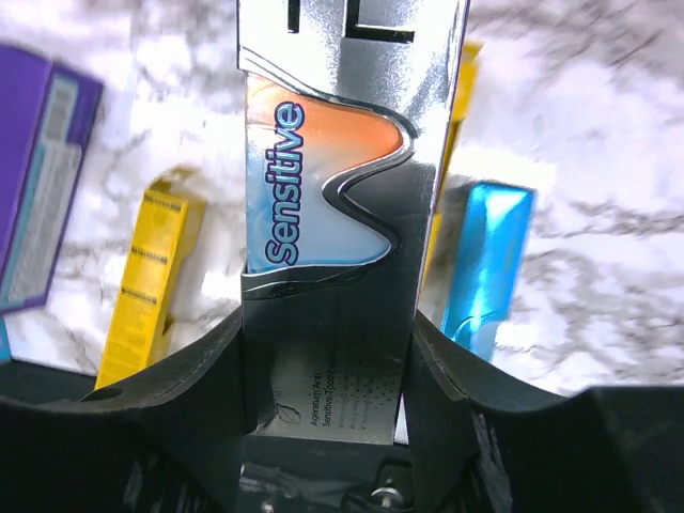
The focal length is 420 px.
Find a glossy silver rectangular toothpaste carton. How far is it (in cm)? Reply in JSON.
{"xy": [353, 79], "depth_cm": 9.0}
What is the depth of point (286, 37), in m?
0.09
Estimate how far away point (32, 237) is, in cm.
30.0
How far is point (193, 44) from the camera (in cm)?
30.3
